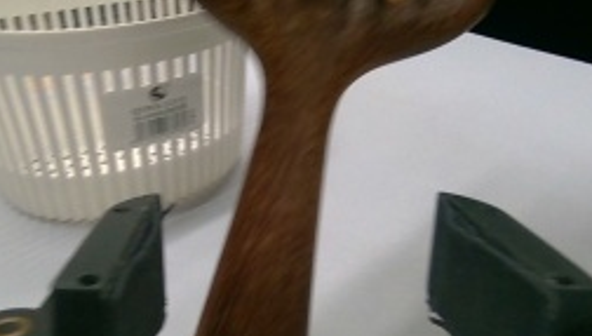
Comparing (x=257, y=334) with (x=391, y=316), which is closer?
(x=257, y=334)

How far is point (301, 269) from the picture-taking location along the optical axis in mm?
115

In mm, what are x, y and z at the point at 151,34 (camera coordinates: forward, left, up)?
(210, 60, 55)

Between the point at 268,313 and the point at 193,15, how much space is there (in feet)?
0.49

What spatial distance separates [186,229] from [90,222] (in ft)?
0.17

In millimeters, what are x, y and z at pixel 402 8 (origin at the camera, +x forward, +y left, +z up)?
(121, -24, 36)

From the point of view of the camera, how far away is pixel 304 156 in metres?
0.12

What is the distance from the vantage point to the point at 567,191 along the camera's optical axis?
0.31m

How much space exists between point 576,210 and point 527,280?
24.7 centimetres

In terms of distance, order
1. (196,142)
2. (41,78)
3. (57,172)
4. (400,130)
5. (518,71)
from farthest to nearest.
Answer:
(518,71), (400,130), (196,142), (57,172), (41,78)

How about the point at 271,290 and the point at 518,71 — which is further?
the point at 518,71

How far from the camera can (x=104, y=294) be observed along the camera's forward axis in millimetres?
67

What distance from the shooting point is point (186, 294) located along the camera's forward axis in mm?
217

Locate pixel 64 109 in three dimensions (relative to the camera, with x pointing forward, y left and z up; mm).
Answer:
(212, 100, 25)

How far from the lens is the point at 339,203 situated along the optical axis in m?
0.28

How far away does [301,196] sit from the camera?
4.59 inches

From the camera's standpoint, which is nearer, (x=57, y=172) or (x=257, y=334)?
(x=257, y=334)

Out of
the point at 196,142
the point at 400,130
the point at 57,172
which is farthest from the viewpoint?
the point at 400,130

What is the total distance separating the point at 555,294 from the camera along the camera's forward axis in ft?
0.24

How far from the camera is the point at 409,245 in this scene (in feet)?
0.84

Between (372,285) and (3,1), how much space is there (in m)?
0.24

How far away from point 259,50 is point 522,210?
0.22 meters
